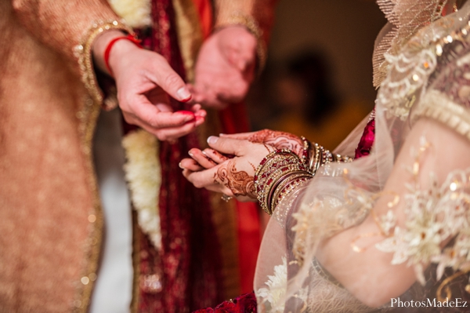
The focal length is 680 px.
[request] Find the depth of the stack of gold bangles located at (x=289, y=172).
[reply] Approximately 89.4cm.
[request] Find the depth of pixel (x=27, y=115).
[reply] Approximately 117.5cm.
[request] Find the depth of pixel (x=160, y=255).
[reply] Approximately 122.3cm.
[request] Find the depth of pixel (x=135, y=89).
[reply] Approximately 100.1cm.
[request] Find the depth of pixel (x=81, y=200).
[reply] Approximately 120.8cm.
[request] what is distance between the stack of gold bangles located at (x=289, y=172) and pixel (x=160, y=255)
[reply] Approximately 41.7cm.
